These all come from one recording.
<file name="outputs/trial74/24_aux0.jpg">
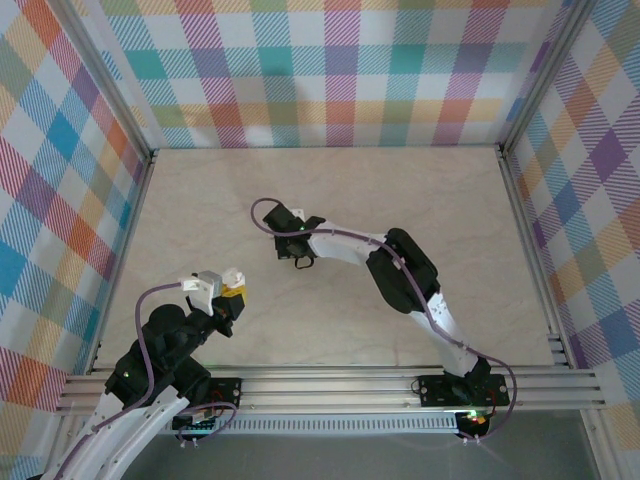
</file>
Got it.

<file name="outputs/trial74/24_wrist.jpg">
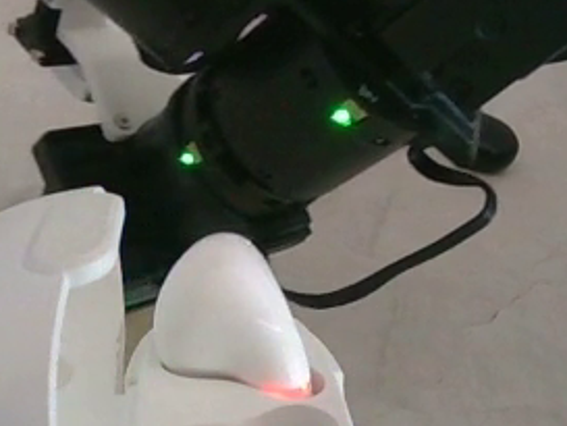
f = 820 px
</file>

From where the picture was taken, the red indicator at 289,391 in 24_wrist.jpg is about 7.5 cm away.
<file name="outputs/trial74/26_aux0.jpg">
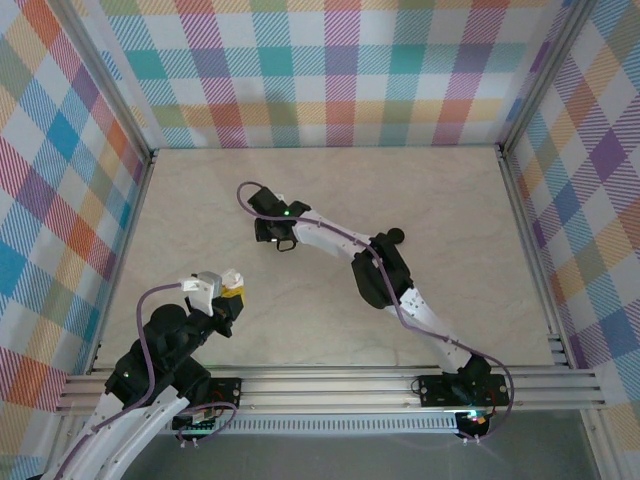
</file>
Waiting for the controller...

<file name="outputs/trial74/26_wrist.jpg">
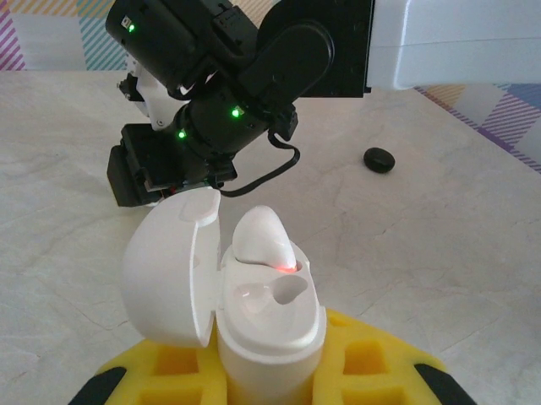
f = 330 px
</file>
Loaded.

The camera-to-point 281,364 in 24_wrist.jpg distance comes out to 7.5 cm.
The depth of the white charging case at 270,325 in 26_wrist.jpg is 6.2 cm.
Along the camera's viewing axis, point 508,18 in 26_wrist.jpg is 16.7 cm out.
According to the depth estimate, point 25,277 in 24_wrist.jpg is 6.4 cm from the camera.
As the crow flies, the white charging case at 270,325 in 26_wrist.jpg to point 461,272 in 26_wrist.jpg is 41.4 cm.
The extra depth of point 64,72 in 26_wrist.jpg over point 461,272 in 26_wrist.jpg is 14.6 cm.
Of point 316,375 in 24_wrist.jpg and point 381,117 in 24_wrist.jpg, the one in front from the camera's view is point 316,375 in 24_wrist.jpg.
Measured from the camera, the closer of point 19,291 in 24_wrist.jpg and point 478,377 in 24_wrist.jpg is point 19,291 in 24_wrist.jpg.
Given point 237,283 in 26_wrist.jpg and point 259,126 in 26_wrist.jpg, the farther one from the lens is point 259,126 in 26_wrist.jpg.
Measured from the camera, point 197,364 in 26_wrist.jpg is 6.7 cm away.
